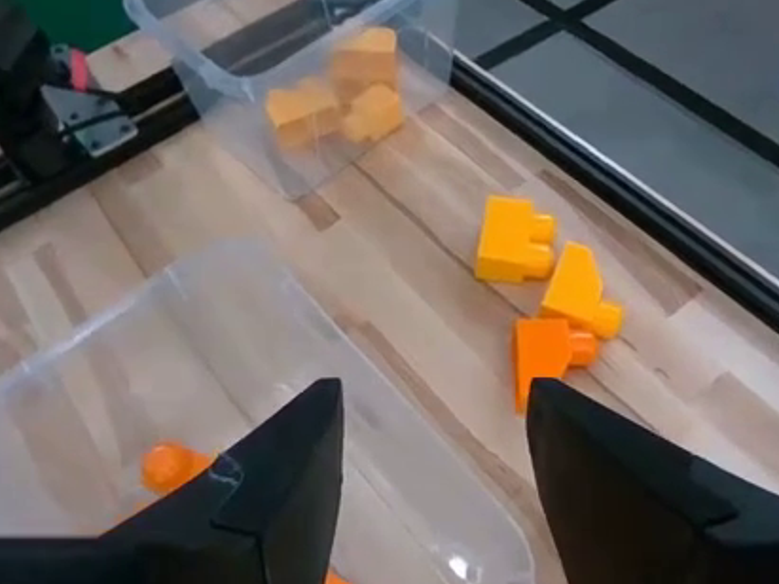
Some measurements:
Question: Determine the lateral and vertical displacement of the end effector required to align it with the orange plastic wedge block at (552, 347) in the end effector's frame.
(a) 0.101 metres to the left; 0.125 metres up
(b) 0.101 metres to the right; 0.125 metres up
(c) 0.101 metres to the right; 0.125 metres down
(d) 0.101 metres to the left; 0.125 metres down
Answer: c

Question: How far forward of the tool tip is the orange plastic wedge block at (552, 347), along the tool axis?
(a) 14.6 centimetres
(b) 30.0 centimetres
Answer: b

